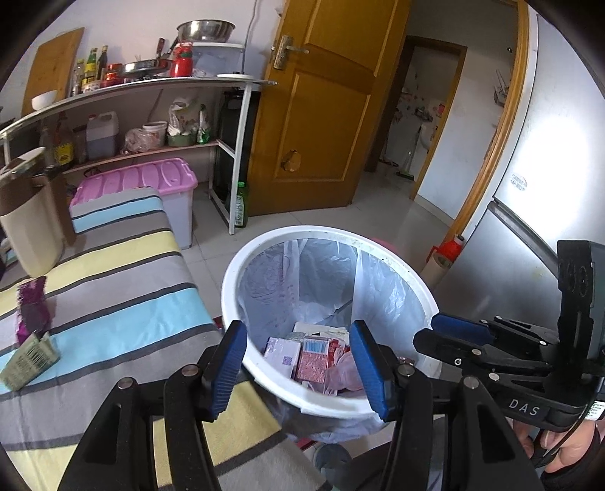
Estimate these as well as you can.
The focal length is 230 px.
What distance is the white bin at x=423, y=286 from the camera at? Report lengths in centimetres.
26.8 centimetres.

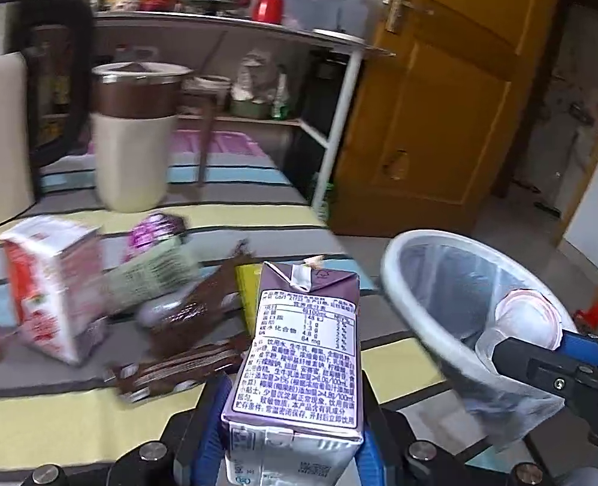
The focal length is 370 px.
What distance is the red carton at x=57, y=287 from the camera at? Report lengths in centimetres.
15.2 centimetres.

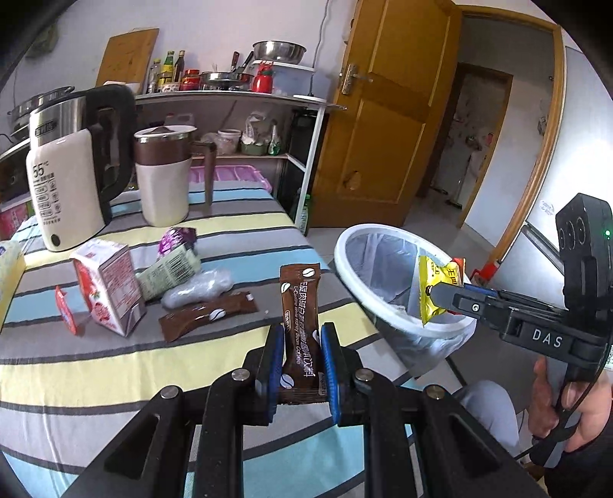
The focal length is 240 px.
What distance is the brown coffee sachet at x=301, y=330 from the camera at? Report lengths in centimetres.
11.4 centimetres.

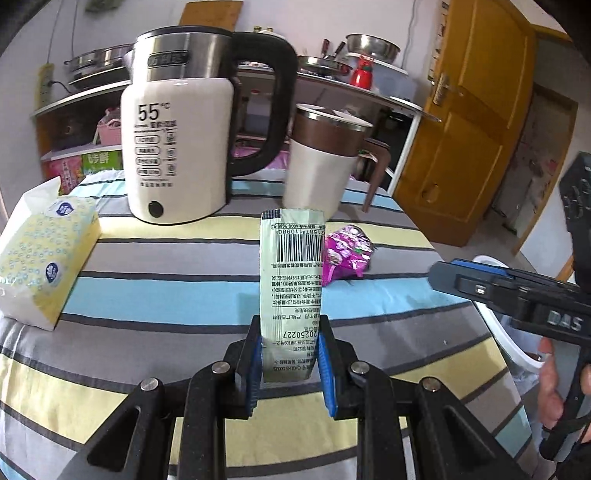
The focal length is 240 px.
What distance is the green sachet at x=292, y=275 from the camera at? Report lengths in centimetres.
10.4 centimetres.

